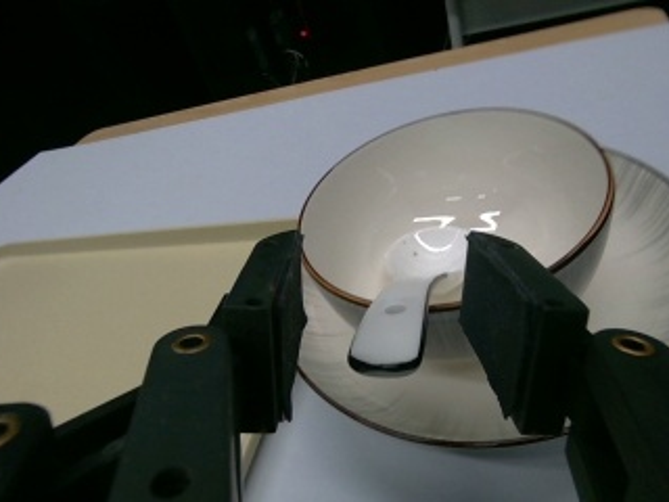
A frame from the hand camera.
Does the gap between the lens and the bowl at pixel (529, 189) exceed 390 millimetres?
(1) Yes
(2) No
2
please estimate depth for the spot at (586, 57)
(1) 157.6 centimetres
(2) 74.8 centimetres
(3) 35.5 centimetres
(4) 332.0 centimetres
3
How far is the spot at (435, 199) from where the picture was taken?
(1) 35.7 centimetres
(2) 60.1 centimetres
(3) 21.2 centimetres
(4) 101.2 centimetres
3
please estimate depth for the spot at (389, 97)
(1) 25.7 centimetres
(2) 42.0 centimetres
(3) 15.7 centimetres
2
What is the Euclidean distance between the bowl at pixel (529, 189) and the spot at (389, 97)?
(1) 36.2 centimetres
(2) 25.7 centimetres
2
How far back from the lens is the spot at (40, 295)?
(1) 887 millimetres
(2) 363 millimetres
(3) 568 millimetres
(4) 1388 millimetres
2
